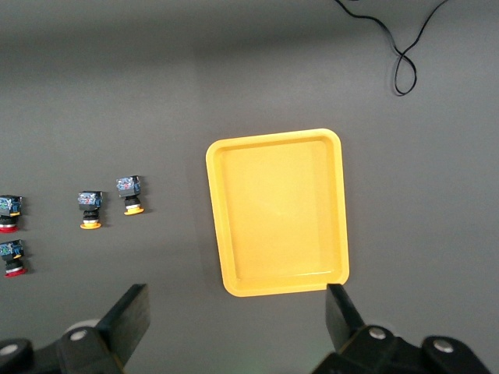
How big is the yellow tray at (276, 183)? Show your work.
Physical size: about 33.6 cm
Opposite edges: (271, 134), (287, 292)
Size in pixels = sqrt((287 - 271)^2 + (292 - 134)^2) = 159 px
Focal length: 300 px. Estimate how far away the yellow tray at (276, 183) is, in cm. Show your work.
Distance = focal length * physical size / size in pixels = 300 * 33.6 / 159 = 63.4 cm
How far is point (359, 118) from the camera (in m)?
0.600
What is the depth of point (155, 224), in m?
0.658
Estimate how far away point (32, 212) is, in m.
0.666
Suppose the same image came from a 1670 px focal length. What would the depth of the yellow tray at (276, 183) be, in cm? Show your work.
Distance = focal length * physical size / size in pixels = 1670 * 33.6 / 159 = 352.9 cm
